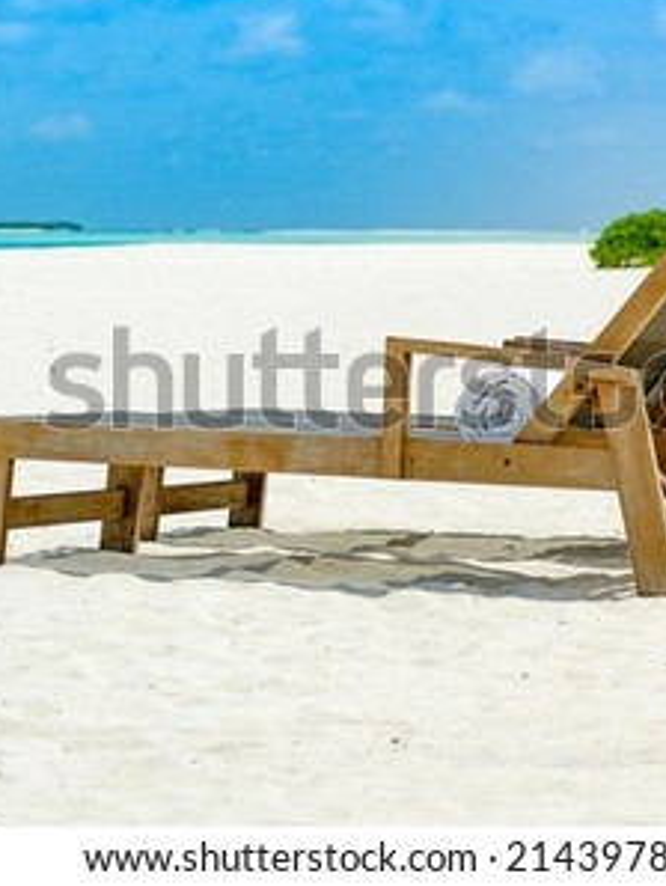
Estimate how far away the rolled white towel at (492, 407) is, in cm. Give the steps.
Edges: (455, 401), (541, 401)
Real size ≈ 24.9 cm
Apparent size = 541 − 455 = 86 px
Focal length ≈ 2070 px
Depth = focal length × real size ÷ apparent size = 2070 × 24.9 ÷ 86 = 599.3 cm
